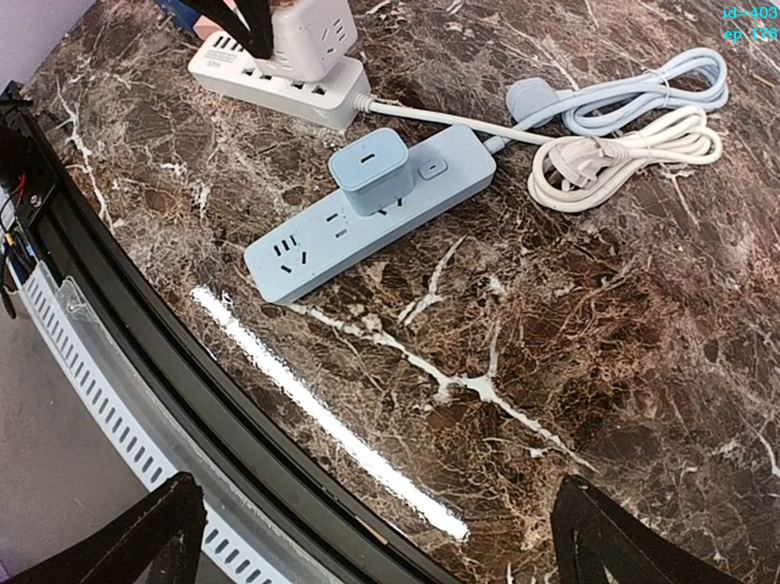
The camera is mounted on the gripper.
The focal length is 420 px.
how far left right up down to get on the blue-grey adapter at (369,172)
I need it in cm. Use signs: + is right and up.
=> (-0.6, 5.2)
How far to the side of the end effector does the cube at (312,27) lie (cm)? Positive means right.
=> -4.0
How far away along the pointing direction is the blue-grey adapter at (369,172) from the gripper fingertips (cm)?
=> 16.2
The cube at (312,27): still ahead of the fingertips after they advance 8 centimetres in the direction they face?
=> Yes.
